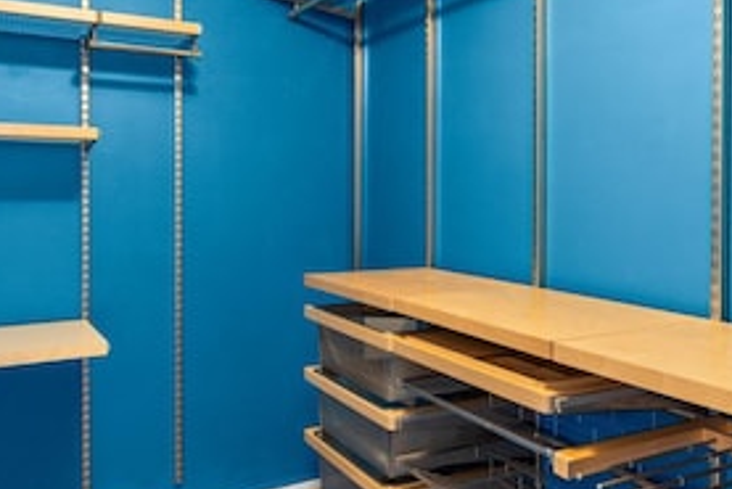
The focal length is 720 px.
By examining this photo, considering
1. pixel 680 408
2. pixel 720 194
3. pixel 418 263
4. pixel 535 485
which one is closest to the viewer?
pixel 680 408

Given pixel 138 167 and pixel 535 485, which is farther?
pixel 138 167

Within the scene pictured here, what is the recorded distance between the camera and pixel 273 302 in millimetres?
3112

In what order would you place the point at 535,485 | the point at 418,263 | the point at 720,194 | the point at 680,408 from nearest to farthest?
the point at 680,408 < the point at 720,194 < the point at 535,485 < the point at 418,263

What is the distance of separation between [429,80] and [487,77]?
35 centimetres

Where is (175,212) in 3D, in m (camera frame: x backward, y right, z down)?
(-2.93, -0.69, -0.13)

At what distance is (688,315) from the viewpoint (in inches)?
59.1

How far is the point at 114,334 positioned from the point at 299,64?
4.14 feet

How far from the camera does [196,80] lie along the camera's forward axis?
292 centimetres

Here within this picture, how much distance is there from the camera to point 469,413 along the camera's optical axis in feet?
5.15

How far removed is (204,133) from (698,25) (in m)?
2.01

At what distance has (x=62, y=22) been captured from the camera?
2466 millimetres

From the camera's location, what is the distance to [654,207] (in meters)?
1.60

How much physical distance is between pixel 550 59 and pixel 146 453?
211cm

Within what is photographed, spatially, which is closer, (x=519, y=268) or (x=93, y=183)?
(x=519, y=268)

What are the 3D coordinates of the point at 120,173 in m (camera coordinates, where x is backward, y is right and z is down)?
(-2.84, -0.87, -0.27)

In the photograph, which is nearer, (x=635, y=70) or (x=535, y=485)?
(x=635, y=70)

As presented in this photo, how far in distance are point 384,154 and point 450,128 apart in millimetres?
552

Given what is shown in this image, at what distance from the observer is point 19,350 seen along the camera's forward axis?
230cm

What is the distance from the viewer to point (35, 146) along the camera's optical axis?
271 cm

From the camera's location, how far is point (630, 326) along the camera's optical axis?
137 centimetres

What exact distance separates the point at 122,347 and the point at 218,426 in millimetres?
493

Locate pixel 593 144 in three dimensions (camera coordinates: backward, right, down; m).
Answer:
(-1.79, 0.60, -0.26)
